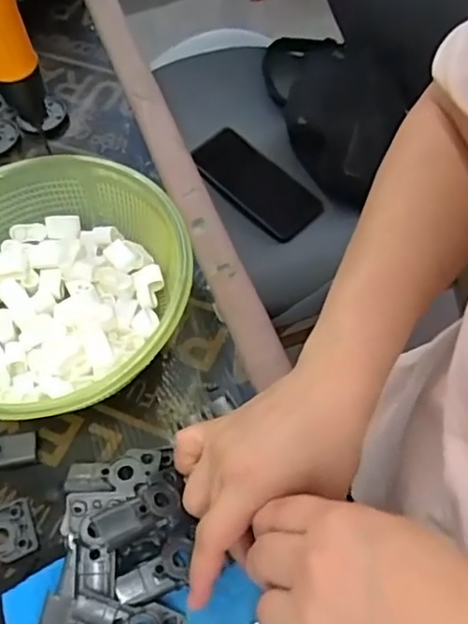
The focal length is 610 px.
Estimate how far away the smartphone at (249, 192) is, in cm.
72.8
